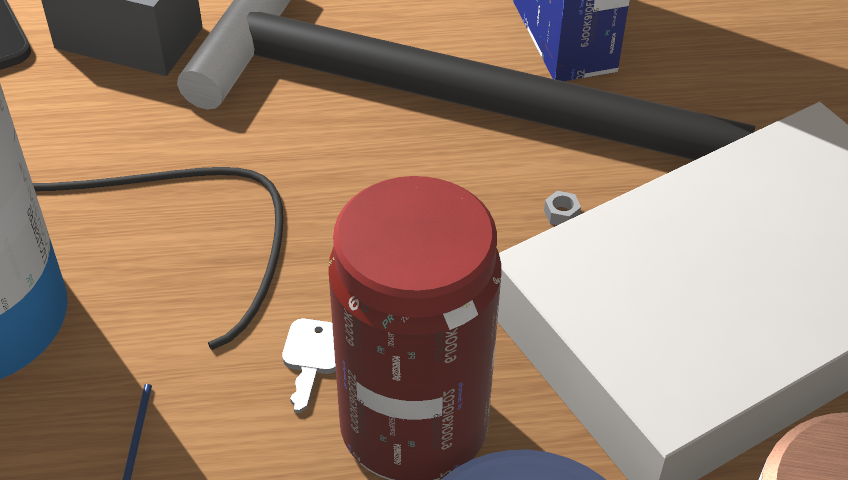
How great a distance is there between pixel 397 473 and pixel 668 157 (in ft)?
0.813

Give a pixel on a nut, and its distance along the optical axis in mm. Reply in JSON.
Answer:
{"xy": [561, 202], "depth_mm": 643}

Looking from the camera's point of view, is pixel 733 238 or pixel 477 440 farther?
pixel 733 238

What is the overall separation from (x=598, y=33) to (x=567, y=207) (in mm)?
109

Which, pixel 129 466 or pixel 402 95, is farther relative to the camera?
pixel 402 95

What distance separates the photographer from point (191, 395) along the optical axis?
56.6 cm

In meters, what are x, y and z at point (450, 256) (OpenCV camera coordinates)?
(0.010, 0.006, 0.451)

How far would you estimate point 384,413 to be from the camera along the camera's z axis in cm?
49.4

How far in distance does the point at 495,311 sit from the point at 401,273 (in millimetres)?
50

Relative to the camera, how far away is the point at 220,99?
26.85 inches

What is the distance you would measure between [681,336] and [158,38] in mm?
334

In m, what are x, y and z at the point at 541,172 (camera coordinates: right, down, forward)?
(0.062, -0.036, 0.662)

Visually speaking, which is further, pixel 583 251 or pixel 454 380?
pixel 583 251

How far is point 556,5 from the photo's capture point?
0.679 meters

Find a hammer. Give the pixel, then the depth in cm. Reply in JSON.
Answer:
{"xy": [442, 81], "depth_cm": 67.9}

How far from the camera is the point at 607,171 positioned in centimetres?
66.3

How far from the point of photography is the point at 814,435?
1.394ft

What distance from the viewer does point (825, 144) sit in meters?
0.620

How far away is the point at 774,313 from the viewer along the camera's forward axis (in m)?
0.549
